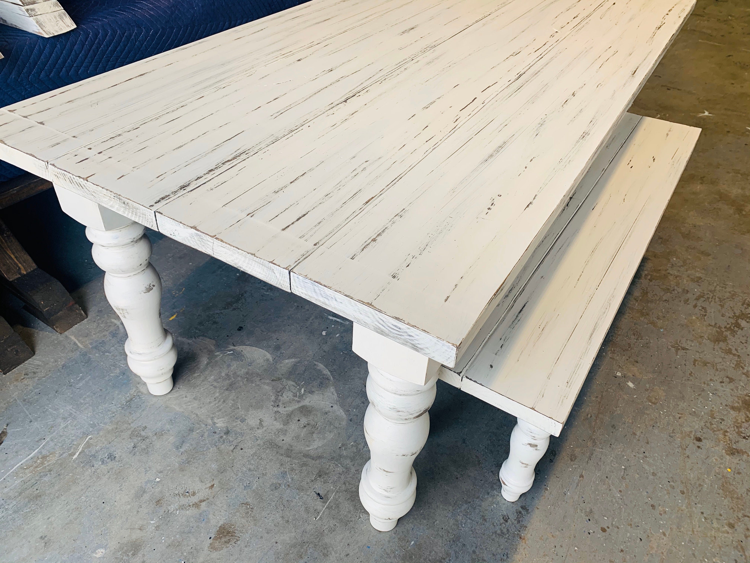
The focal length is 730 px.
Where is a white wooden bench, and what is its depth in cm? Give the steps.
Position in the image: (575, 290)
Endpoints: (503, 495), (659, 122)
Span in pixels = √((659 − 503)² + (495 − 122)²) = 404 px
Actual span ≈ 115.0 cm
Depth = focal length × actual span / span in pixels = 730 × 115.0 / 404 = 207.8 cm
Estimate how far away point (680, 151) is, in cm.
274.5
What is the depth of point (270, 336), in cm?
277.5
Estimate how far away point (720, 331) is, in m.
2.908
